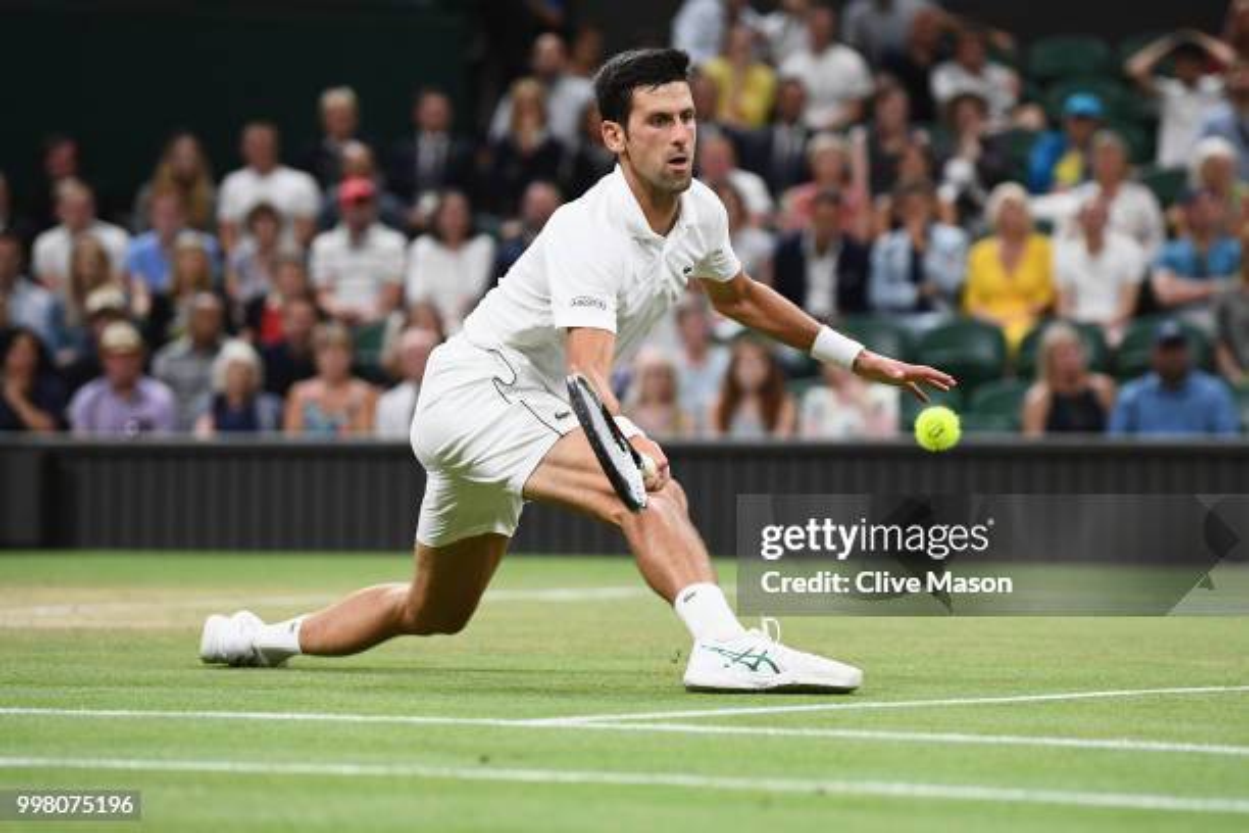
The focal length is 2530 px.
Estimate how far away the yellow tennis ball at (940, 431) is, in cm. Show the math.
Opposite edges: (913, 429), (962, 429)
Physical size ≈ 17.5 cm
Size in pixels = 962 − 913 = 49 px
Distance = focal length × physical size / size in pixels = 2530 × 17.5 / 49 = 903.6 cm
